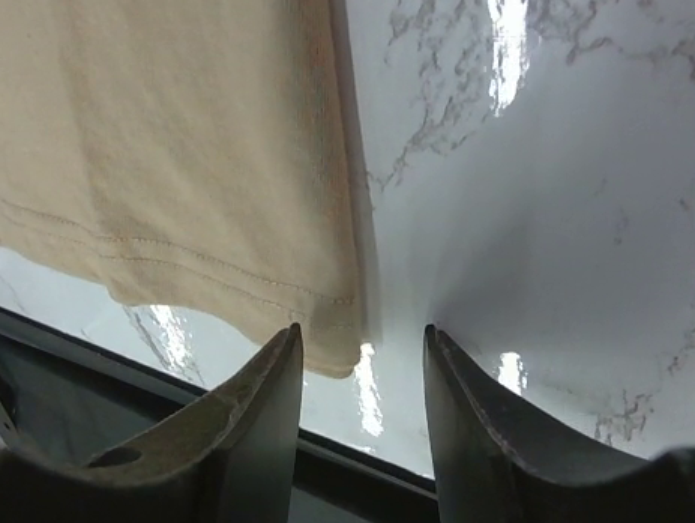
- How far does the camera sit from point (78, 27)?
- Roughly 16.5cm.
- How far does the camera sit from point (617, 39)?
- Roughly 9.4cm.
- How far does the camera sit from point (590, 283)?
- Roughly 11.8cm.
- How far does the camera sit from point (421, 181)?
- Roughly 12.9cm.
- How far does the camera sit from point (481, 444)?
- Roughly 7.8cm.
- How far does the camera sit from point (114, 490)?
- Roughly 4.4cm.
